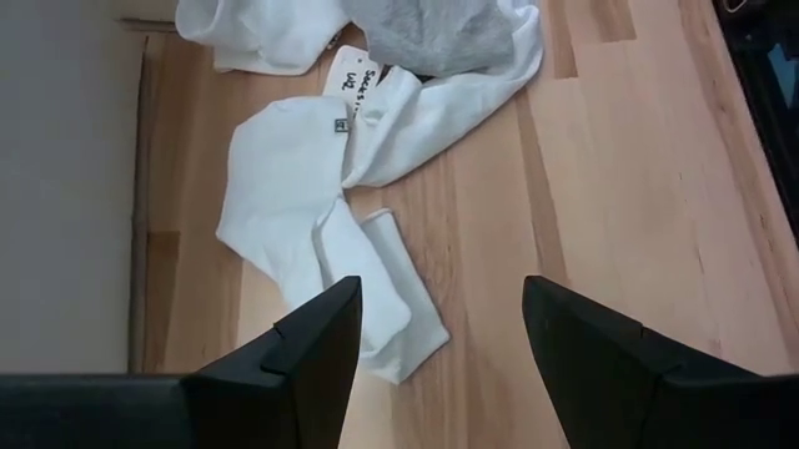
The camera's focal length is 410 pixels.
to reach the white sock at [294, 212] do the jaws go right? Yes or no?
No
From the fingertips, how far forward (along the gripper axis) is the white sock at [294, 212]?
134 millimeters
